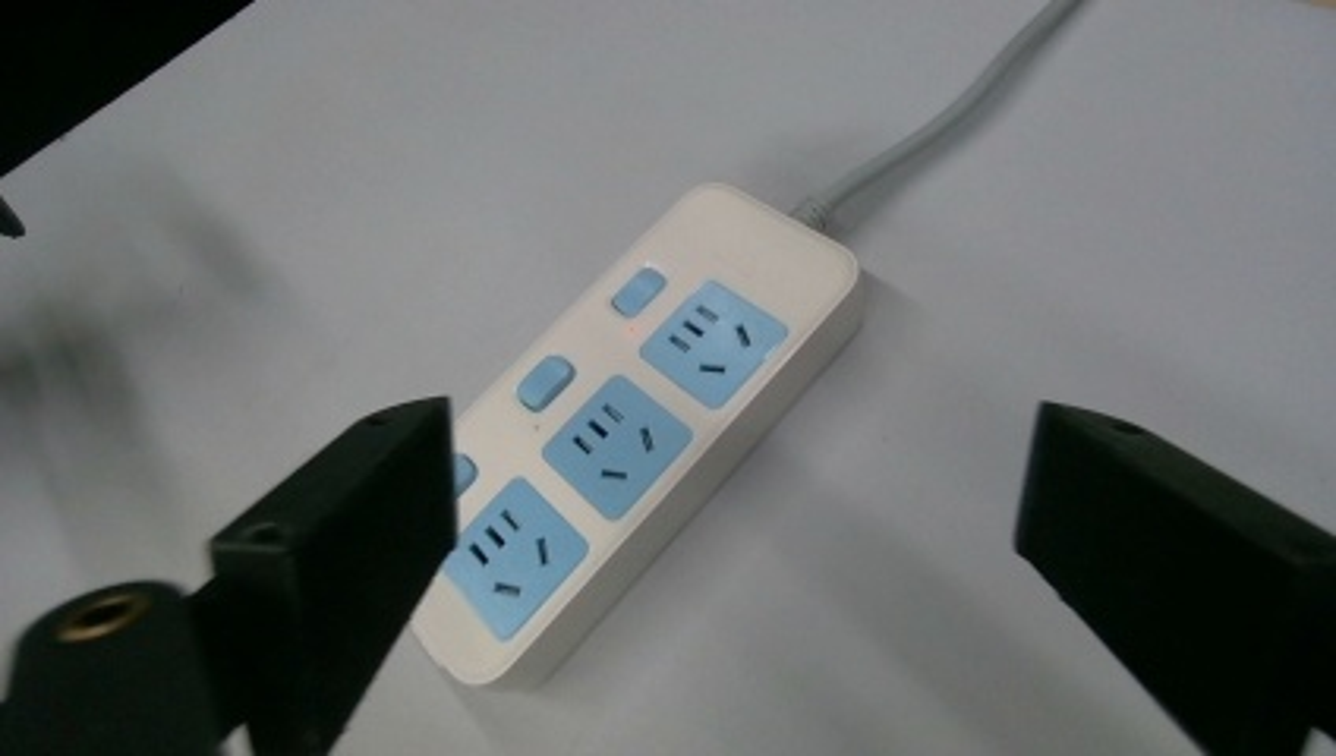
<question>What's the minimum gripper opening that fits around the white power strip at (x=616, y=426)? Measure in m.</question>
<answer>Maybe 0.073m.</answer>
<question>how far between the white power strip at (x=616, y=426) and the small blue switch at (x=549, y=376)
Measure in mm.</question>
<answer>It's about 28mm.</answer>
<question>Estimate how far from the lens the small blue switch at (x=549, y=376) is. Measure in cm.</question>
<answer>21.3cm.</answer>
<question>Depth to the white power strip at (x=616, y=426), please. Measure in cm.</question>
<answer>It's roughly 20.2cm from the lens.</answer>
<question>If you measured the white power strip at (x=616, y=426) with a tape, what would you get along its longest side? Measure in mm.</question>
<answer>I'd put the white power strip at (x=616, y=426) at 166mm.</answer>
